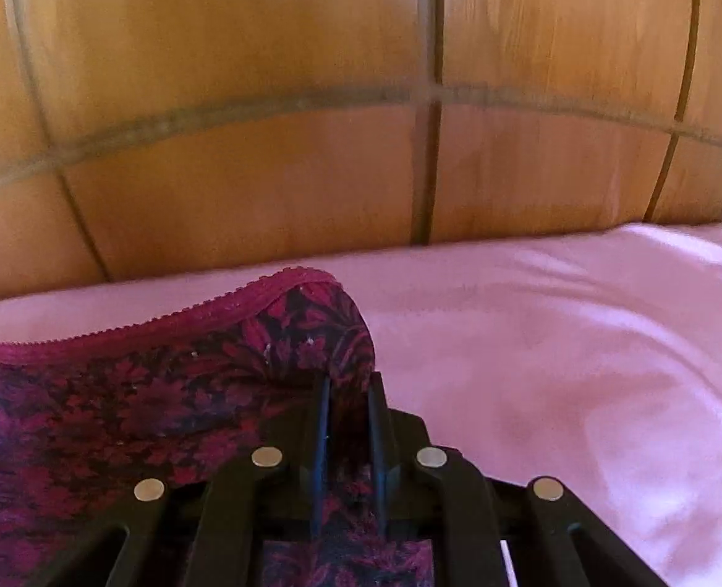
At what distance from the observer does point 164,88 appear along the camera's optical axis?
27.8cm

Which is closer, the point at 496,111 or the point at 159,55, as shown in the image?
the point at 159,55

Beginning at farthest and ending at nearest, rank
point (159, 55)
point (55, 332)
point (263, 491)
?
point (55, 332) → point (159, 55) → point (263, 491)

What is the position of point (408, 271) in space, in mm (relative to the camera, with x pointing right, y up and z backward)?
(49, 23, -393)

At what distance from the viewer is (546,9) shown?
269mm

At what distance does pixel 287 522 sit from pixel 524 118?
0.424 meters

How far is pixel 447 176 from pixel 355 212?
4.31 inches

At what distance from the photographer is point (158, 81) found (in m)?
0.272

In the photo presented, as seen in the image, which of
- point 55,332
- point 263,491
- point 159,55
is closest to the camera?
point 263,491

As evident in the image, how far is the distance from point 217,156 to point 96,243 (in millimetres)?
192

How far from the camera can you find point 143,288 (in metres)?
0.385

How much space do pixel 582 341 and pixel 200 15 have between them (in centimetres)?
44.4

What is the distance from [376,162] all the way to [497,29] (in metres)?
0.190

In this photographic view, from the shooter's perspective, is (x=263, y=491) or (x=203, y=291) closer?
(x=263, y=491)

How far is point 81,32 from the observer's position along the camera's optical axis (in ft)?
0.697

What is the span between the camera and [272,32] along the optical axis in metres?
0.266

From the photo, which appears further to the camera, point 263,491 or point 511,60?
point 511,60

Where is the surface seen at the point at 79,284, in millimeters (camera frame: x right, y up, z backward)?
(-368, 12, -400)

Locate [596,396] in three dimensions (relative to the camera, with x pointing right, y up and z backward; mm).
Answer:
(189, -82, -253)

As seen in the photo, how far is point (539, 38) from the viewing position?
0.293 metres

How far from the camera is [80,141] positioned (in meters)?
0.286

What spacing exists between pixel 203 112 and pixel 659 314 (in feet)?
1.692

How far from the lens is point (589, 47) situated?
0.298 meters
